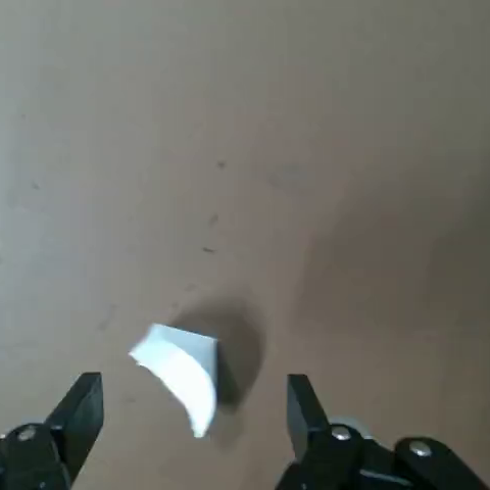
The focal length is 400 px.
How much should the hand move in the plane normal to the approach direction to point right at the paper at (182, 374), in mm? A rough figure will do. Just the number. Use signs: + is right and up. [-14, -32]
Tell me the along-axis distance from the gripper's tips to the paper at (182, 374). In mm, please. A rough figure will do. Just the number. 80
